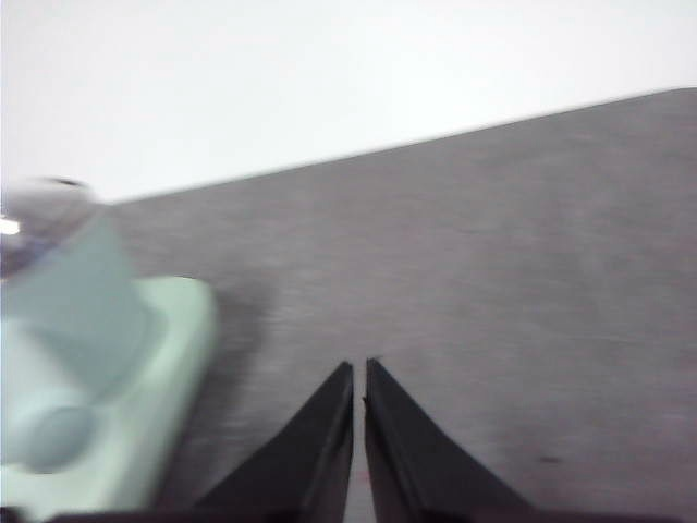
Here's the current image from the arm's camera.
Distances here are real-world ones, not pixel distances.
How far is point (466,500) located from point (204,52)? 692 mm.
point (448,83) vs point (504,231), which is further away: Point (448,83).
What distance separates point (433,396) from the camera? 291 mm.
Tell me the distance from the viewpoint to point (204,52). 650 mm.
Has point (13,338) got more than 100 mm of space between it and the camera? Yes.
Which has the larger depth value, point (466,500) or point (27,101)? Point (27,101).
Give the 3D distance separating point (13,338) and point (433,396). 215 mm.
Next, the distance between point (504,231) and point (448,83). 297 mm.
